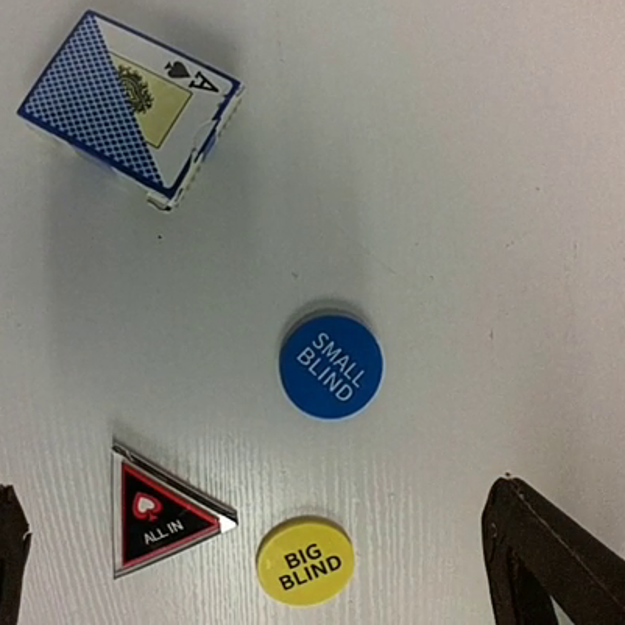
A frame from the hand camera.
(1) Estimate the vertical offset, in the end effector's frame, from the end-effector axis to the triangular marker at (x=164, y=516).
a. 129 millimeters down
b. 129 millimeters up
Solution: a. 129 millimeters down
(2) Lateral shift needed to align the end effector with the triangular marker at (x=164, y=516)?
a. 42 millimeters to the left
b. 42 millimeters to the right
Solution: a. 42 millimeters to the left
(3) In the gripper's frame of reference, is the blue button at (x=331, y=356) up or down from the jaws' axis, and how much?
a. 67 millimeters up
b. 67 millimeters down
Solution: b. 67 millimeters down
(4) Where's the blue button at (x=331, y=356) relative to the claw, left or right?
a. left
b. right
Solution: b. right
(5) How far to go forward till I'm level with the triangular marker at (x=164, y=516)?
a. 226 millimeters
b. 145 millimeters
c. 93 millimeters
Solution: c. 93 millimeters
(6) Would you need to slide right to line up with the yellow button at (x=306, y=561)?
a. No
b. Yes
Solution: b. Yes
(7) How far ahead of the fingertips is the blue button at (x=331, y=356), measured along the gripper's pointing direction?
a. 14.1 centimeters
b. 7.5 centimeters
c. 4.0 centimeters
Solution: a. 14.1 centimeters
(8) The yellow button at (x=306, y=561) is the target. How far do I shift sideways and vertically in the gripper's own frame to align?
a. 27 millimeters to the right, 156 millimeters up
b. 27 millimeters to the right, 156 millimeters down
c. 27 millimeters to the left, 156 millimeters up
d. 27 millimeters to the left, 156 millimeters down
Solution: b. 27 millimeters to the right, 156 millimeters down
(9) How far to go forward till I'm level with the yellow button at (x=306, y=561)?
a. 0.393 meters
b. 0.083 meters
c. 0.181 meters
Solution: b. 0.083 meters
